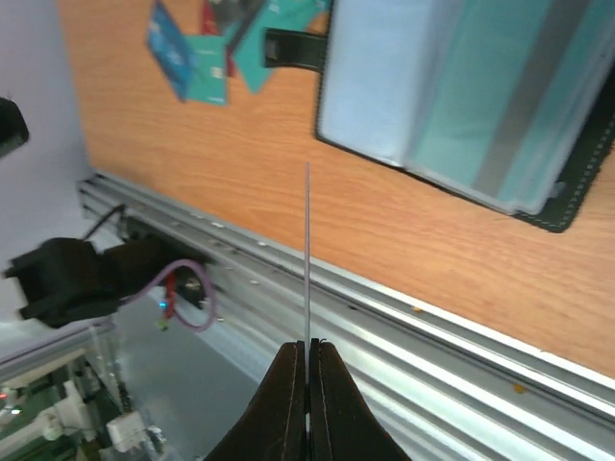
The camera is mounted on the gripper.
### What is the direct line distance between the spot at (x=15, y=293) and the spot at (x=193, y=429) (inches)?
13.7 in

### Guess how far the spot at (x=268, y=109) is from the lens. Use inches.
11.1 in

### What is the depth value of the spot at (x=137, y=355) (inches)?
27.2 in

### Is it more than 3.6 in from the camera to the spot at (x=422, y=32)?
Yes

